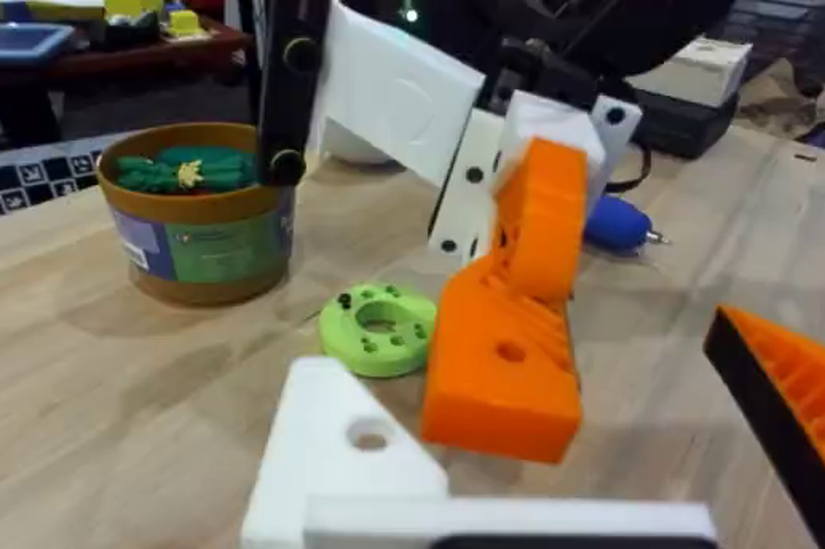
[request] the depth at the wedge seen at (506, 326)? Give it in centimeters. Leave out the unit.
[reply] 16.4
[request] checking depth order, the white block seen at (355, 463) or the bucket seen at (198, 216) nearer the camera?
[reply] white block
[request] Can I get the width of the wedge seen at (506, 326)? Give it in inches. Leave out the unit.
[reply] 1.5
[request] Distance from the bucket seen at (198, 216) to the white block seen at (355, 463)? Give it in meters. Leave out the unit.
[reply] 0.315
